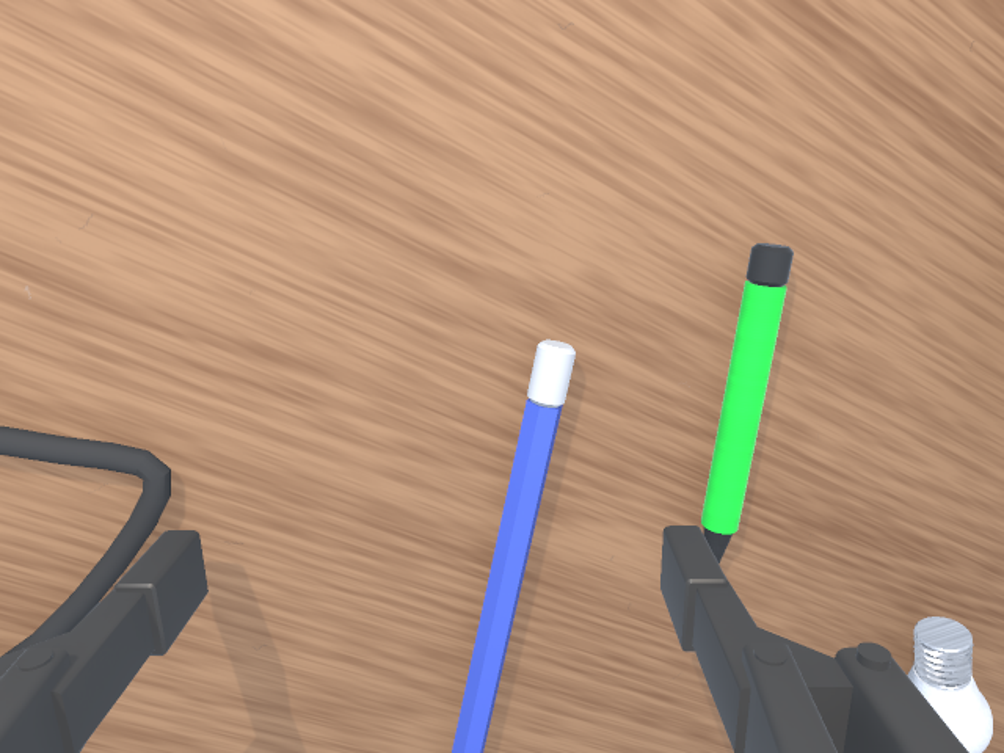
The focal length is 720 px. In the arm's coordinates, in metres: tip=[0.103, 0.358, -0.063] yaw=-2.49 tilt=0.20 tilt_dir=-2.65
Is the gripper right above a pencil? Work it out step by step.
Pencil: pixel (513, 540)
Spot straight below the gripper: (423, 512)
Error right in the picture ~ 0.019 m
Error up in the picture ~ -0.006 m
Picture right, in the arm's axes = (cos(yaw), sin(yaw)) = (cos(-2.49), sin(-2.49)) = (-0.795, -0.606)
Picture up, in the arm's axes = (-sin(yaw), cos(yaw)) = (0.606, -0.795)
Move = error right * picture right + error up * picture up = 0.019 * (-0.795, -0.606) + (-0.006) * (0.606, -0.795) = (-0.019, -0.007) m
Goal = tip + move = (0.103, 0.358) + (-0.019, -0.007) = (0.084, 0.351) m
Distance to move = sqrt((-0.019)**2 + (-0.007)**2) = 0.02025 m
Lined up (within 0.02 m)? 0.02025 >= 0.02, so no
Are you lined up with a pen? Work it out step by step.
Pen: pixel (745, 391)
Spot straight below the gripper: (423, 512)
Error right in the picture ~ 0.074 m
Error up in the picture ~ 0.026 m
Picture right, in the arm's axes = (cos(yaw), sin(yaw)) = (cos(-2.49), sin(-2.49)) = (-0.795, -0.606)
Picture up, in the arm's axes = (-sin(yaw), cos(yaw)) = (0.606, -0.795)
Move = error right * picture right + error up * picture up = 0.074 * (-0.795, -0.606) + 0.026 * (0.606, -0.795) = (-0.043, -0.066) m
Goal = tip + move = (0.103, 0.358) + (-0.043, -0.066) = (0.060, 0.292) m
Distance to move = sqrt((-0.043)**2 + (-0.066)**2) = 0.079 m
Lined up (within 0.02 m)? 0.079 >= 0.02, so no
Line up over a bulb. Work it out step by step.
Bulb: pixel (951, 680)
Spot straight below the gripper: (423, 512)
Error right in the picture ~ 0.138 m
Error up in the picture ~ -0.059 m
Picture right, in the arm's axes = (cos(yaw), sin(yaw)) = (cos(-2.49), sin(-2.49)) = (-0.795, -0.606)
Picture up, in the arm's axes = (-sin(yaw), cos(yaw)) = (0.606, -0.795)
Move = error right * picture right + error up * picture up = 0.138 * (-0.795, -0.606) + (-0.059) * (0.606, -0.795) = (-0.145, -0.037) m
Goal = tip + move = (0.103, 0.358) + (-0.145, -0.037) = (-0.042, 0.321) m
Distance to move = sqrt((-0.145)**2 + (-0.037)**2) = 0.150 m
Lined up to begin with (within 0.02 m)? 0.150 >= 0.02, so no
